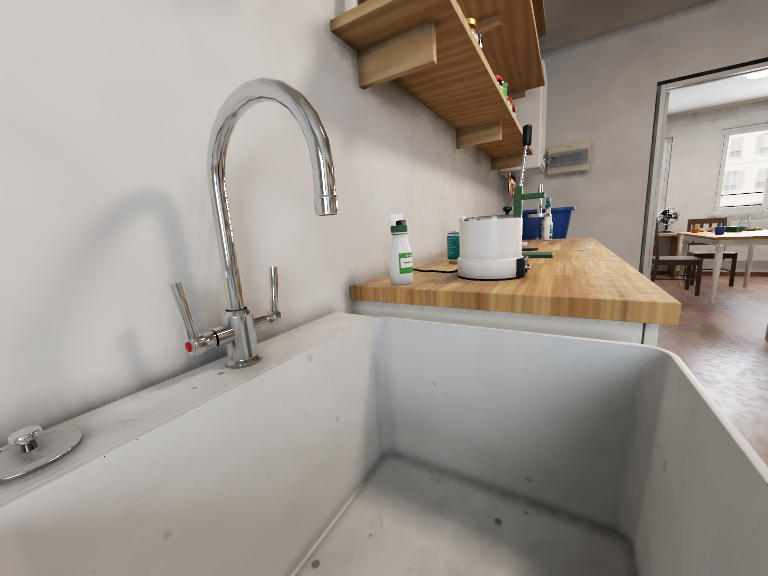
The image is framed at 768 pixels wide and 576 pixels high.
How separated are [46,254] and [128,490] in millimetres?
254

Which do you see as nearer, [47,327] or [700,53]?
[47,327]

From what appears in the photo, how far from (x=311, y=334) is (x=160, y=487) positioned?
0.298 meters

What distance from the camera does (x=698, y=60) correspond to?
7.429 feet

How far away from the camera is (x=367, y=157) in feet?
2.674

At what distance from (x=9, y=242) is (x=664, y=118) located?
12.134 ft

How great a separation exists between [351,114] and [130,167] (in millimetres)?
519

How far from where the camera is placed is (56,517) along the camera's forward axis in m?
0.248

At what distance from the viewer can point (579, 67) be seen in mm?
2615

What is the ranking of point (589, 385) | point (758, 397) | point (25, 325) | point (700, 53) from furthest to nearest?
point (700, 53), point (758, 397), point (589, 385), point (25, 325)

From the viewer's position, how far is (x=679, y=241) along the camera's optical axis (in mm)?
4727

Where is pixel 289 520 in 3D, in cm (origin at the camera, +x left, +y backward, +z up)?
(14.1, -45.3, -34.6)

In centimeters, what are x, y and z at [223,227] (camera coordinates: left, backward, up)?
(22.0, -41.7, 8.3)

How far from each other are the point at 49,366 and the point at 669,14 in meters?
3.837

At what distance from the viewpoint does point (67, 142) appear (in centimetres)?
32.8

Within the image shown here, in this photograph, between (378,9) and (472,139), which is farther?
(472,139)

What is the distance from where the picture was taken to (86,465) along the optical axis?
0.867 ft

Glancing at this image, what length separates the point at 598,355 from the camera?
462 mm

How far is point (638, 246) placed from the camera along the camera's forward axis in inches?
104.16

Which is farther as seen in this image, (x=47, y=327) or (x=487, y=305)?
(x=487, y=305)

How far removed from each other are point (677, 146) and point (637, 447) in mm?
6572

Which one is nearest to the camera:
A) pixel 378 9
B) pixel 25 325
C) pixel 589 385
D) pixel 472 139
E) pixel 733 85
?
pixel 25 325

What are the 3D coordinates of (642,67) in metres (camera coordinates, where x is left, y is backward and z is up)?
(-2.054, -2.421, 1.752)
